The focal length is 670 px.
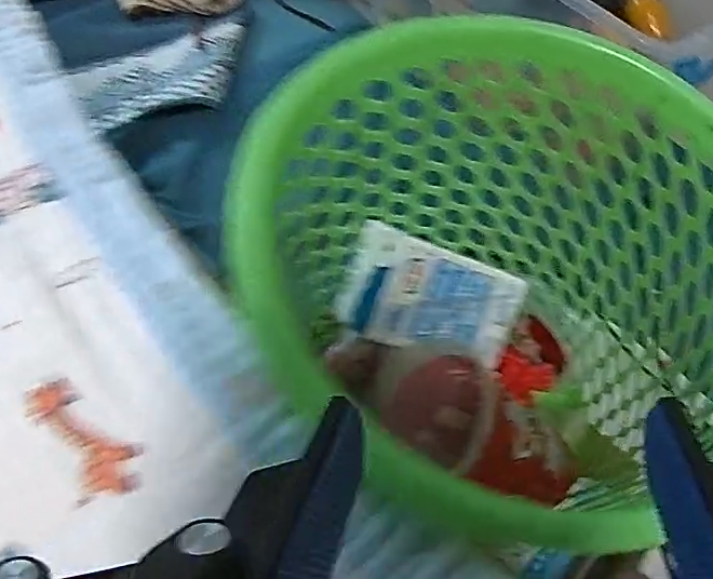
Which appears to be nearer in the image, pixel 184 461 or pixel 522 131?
pixel 184 461

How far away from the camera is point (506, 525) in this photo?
0.636ft

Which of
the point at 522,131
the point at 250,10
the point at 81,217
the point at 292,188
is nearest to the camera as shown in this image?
the point at 81,217

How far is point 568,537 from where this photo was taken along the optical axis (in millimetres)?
193

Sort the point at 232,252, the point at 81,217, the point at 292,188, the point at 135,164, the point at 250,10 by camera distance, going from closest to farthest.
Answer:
the point at 232,252 < the point at 81,217 < the point at 292,188 < the point at 135,164 < the point at 250,10

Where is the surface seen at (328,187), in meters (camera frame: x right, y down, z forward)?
(-0.015, -0.052, 0.342)

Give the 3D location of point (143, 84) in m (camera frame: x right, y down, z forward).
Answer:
(-0.268, -0.240, 0.757)

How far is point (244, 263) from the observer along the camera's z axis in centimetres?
23.4

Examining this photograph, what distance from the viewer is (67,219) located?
0.875 feet

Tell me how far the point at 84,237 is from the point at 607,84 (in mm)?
279

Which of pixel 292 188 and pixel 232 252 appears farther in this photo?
pixel 292 188

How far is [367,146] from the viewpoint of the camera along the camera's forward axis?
1.148ft

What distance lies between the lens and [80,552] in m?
0.193

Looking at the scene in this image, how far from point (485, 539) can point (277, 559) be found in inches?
5.29

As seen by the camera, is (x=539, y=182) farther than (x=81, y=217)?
Yes

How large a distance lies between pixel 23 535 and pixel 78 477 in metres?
0.029

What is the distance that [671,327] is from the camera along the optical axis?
0.370 metres

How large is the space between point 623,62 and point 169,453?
0.295 m

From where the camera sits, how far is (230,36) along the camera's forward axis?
0.816 m

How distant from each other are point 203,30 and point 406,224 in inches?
21.73

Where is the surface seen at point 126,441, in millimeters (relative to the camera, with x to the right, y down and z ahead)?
(-81, 52, 219)

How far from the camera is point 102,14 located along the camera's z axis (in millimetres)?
836

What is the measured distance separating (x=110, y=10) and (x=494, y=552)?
886 millimetres
